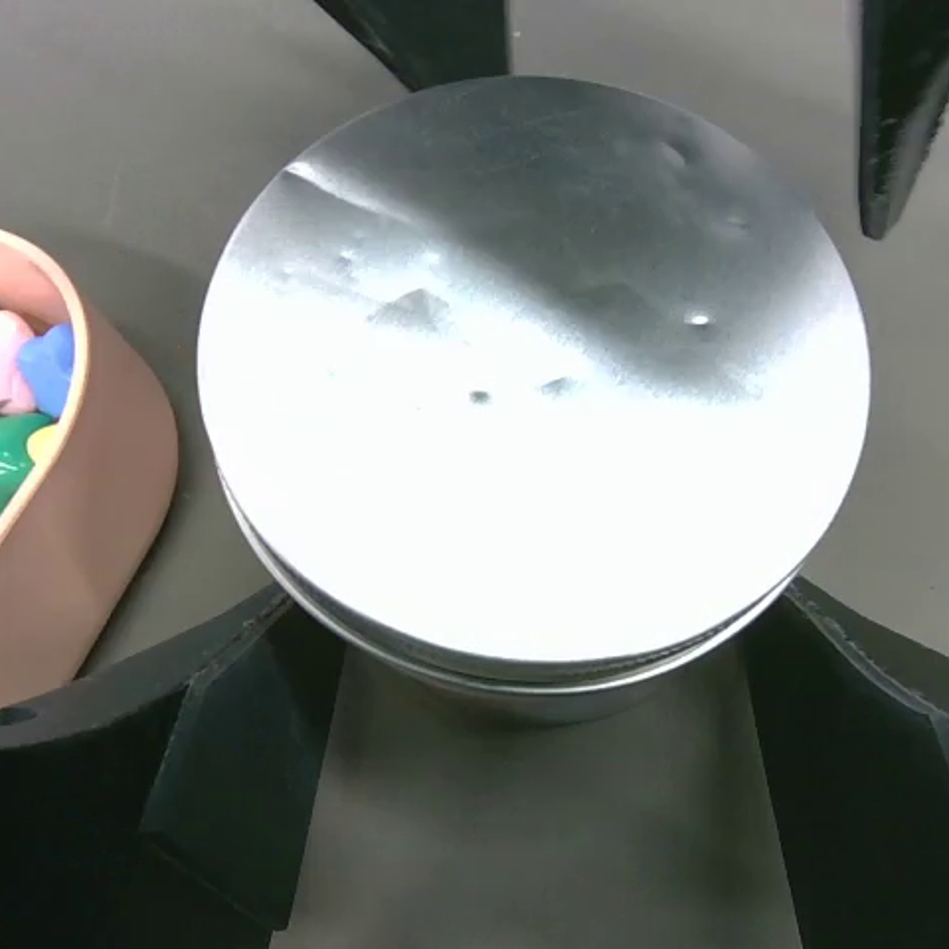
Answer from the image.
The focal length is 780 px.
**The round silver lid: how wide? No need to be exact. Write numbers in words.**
Eight centimetres.

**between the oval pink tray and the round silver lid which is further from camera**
The oval pink tray.

